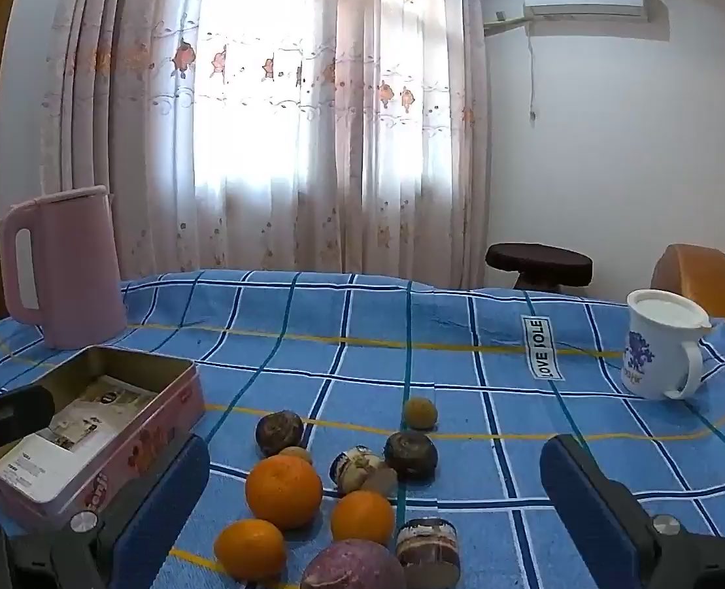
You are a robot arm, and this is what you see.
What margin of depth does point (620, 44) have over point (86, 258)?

approx. 1265 mm

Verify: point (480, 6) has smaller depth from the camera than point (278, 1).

no

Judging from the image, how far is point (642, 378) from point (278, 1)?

approx. 1575 mm

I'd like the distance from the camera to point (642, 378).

approx. 338 mm

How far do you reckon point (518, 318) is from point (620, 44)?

approx. 2437 mm

